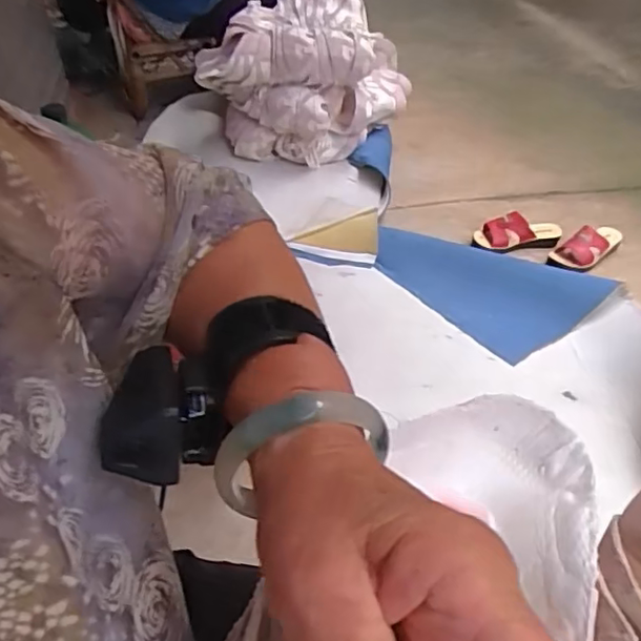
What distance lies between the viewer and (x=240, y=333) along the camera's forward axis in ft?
0.840

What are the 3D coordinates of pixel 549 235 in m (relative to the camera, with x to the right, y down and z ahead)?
(0.564, -0.209, 1.541)

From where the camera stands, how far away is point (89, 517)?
0.253 meters

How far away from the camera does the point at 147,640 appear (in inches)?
10.37

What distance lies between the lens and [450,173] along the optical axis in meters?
1.790

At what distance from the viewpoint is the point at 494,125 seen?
6.660 feet

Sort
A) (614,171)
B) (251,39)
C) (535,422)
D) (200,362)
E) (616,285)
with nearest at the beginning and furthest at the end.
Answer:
(200,362) → (535,422) → (616,285) → (251,39) → (614,171)

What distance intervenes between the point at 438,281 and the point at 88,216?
4.135 ft

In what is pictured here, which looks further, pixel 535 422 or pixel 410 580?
pixel 535 422

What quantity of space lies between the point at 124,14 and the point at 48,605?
1980 mm

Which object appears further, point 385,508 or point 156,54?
point 156,54

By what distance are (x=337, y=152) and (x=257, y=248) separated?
1560 mm

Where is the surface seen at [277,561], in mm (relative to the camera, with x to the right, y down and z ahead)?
(-12, 65, 169)

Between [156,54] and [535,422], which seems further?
[156,54]

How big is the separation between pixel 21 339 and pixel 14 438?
3.6 centimetres

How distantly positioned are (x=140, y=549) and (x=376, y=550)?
0.146m

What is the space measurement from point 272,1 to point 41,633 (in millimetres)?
1869

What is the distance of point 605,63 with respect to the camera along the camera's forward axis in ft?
8.066

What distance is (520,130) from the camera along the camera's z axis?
78.90 inches

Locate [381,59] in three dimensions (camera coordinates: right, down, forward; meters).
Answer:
(0.176, -0.750, 1.790)

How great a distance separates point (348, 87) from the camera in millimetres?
1712

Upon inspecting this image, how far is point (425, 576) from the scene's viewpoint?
15.7 centimetres

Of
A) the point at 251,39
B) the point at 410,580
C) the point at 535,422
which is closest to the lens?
the point at 410,580
